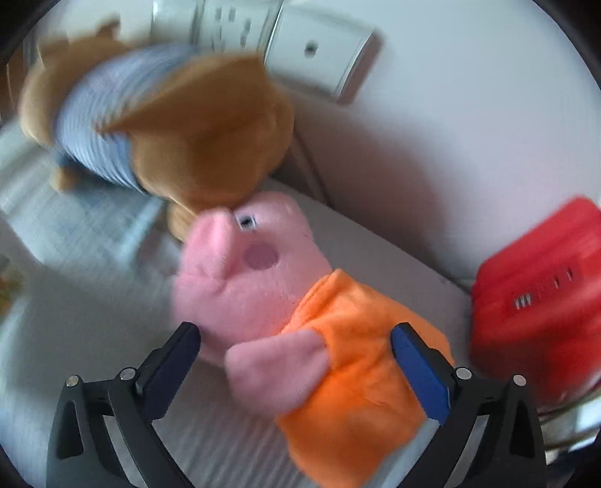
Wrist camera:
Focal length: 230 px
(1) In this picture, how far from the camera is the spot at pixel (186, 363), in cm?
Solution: Approximately 9.1 cm.
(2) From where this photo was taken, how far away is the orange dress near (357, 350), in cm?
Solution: Approximately 10.0 cm.
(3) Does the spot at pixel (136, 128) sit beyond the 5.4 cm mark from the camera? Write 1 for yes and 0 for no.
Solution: 1
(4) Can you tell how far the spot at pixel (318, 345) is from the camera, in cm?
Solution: Approximately 10.0 cm.
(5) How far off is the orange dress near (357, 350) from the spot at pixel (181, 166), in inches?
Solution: Approximately 5.9 in.
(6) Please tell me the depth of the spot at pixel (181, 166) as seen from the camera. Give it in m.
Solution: Approximately 0.131 m.
